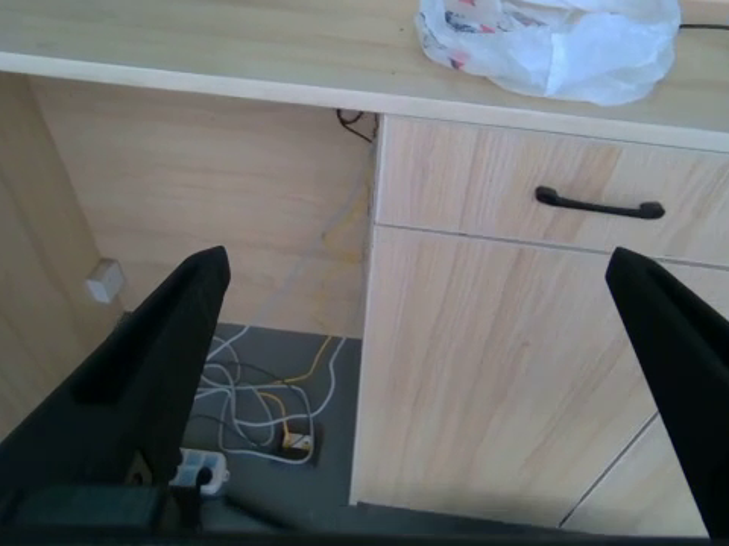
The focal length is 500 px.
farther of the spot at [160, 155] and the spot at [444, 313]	the spot at [160, 155]
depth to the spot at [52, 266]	108.3 centimeters
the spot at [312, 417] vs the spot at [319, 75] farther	the spot at [312, 417]
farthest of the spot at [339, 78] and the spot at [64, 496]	the spot at [339, 78]
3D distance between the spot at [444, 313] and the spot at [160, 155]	72.8 centimeters
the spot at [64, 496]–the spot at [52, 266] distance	119.6 centimeters
